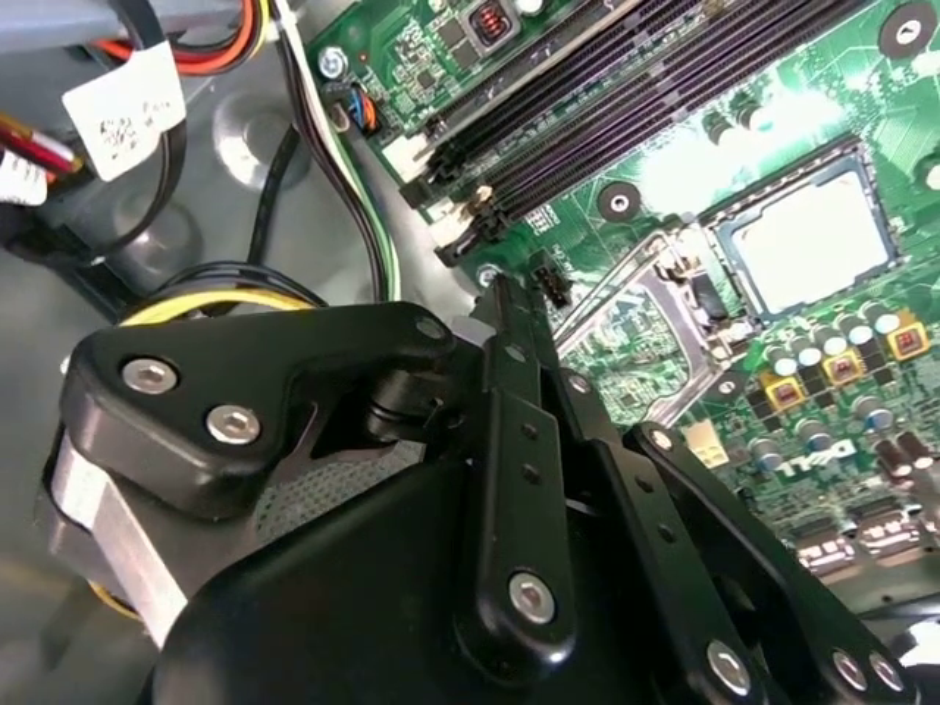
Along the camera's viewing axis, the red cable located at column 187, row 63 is 12.5 cm out.
